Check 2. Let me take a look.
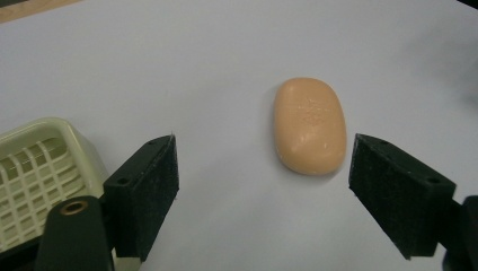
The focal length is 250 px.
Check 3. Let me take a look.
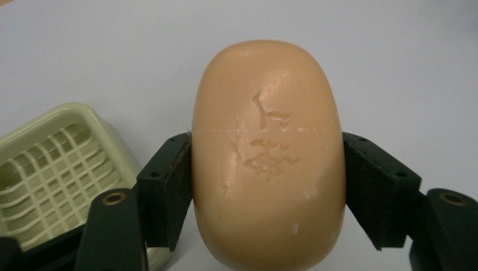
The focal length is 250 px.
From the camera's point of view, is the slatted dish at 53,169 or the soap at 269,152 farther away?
The slatted dish
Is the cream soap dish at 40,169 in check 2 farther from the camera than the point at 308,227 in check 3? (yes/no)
Yes
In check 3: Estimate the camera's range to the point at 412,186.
6.5 cm
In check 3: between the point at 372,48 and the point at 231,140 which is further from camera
The point at 372,48
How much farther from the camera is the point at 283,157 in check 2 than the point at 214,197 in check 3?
10.6 cm
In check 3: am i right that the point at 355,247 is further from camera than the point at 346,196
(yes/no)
Yes
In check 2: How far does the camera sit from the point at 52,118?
16.9 cm
